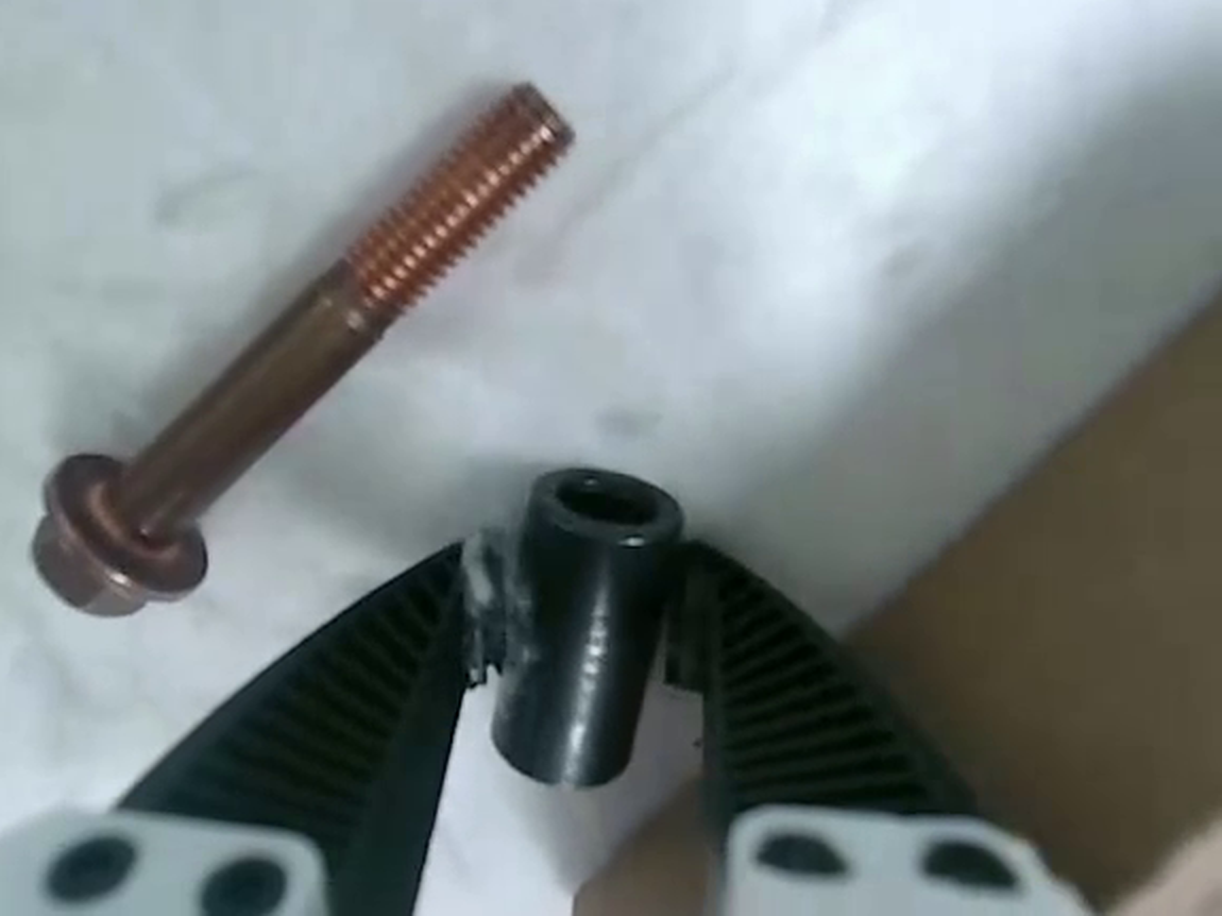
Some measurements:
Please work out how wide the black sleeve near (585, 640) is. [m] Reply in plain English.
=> The width of the black sleeve near (585, 640) is 0.02 metres.
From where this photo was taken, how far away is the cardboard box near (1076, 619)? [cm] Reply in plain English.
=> The cardboard box near (1076, 619) sits 9 centimetres from the camera.
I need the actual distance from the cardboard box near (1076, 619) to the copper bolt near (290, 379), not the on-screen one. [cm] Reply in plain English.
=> The Euclidean distance from the cardboard box near (1076, 619) to the copper bolt near (290, 379) measures 8 centimetres.
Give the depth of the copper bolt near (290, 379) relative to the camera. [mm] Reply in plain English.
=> The distance between the lens and the copper bolt near (290, 379) is 99 millimetres.
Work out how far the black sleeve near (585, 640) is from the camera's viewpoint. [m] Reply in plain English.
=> Seen from the camera, the black sleeve near (585, 640) lies at a depth of 0.11 metres.
